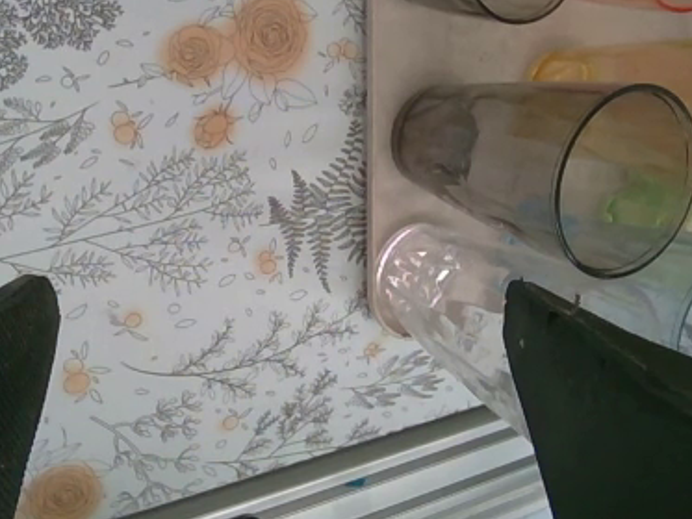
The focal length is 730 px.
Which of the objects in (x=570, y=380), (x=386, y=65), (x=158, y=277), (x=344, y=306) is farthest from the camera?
(x=344, y=306)

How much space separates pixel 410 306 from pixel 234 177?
117 millimetres

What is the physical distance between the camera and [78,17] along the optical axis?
31.6 centimetres

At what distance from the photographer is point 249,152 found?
37.8 centimetres

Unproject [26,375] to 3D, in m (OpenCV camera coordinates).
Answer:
(-0.058, 0.021, 0.127)

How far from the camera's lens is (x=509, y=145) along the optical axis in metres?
0.307

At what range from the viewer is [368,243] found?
16.65 inches

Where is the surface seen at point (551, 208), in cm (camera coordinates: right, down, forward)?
(7.8, -2.0, 28.6)

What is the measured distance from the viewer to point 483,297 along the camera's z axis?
344mm

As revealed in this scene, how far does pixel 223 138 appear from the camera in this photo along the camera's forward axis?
36.8cm

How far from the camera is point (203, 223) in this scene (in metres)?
0.376

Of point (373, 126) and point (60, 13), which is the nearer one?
point (60, 13)

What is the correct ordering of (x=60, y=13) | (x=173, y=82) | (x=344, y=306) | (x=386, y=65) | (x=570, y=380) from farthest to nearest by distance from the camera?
(x=344, y=306), (x=386, y=65), (x=173, y=82), (x=60, y=13), (x=570, y=380)

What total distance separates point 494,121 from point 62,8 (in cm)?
20.0

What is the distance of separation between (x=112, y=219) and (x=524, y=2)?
22.4cm

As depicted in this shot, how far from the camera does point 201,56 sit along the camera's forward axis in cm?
35.0

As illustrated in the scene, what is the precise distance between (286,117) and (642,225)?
0.588 ft

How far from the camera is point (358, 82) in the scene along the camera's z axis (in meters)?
0.396

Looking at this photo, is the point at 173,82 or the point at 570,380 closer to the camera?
the point at 570,380

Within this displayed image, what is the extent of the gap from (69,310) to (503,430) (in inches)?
12.63

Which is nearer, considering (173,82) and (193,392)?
(173,82)

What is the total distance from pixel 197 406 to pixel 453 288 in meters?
0.157

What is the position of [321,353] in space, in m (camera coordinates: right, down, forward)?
(-0.015, 0.055, 0.438)
